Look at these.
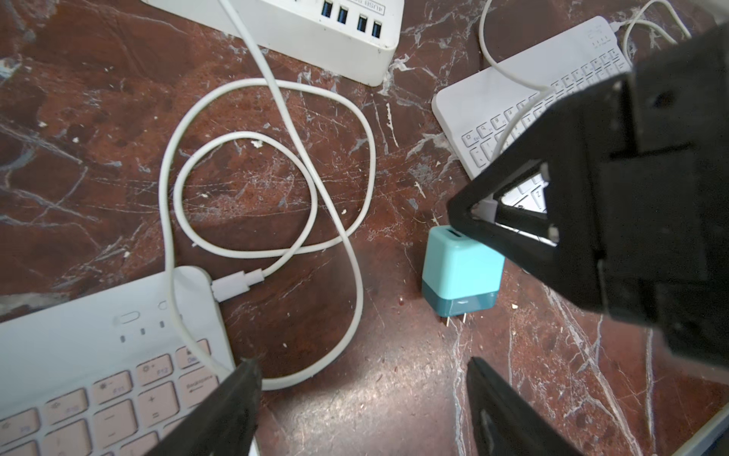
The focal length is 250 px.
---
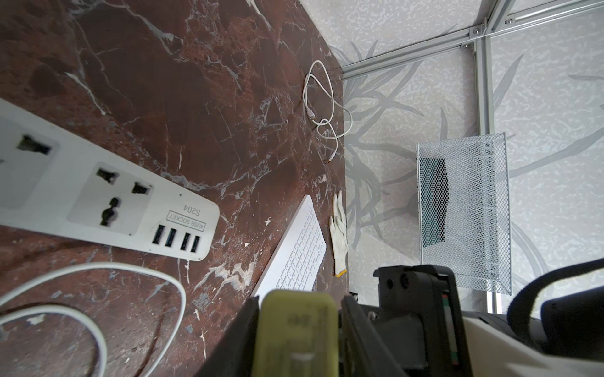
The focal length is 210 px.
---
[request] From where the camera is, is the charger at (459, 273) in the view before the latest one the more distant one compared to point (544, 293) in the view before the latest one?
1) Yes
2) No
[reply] 2) No
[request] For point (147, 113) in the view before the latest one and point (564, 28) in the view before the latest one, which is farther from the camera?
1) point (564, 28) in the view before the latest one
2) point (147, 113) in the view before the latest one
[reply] 1) point (564, 28) in the view before the latest one
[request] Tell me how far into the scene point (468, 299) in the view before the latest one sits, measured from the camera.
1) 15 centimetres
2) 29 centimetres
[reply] 1) 15 centimetres
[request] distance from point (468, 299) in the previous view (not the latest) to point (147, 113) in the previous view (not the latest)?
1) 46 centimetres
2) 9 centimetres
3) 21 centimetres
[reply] 3) 21 centimetres
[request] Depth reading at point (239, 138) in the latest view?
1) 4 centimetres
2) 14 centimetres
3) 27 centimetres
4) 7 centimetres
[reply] 3) 27 centimetres
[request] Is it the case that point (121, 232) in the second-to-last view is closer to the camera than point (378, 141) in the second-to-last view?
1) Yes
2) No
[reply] 1) Yes
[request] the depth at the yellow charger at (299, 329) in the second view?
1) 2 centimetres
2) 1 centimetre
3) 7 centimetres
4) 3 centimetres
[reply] 3) 7 centimetres
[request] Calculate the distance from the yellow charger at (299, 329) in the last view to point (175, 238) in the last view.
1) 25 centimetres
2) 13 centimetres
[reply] 2) 13 centimetres
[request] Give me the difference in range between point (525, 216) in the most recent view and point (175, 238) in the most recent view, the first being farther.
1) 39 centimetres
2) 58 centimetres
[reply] 1) 39 centimetres
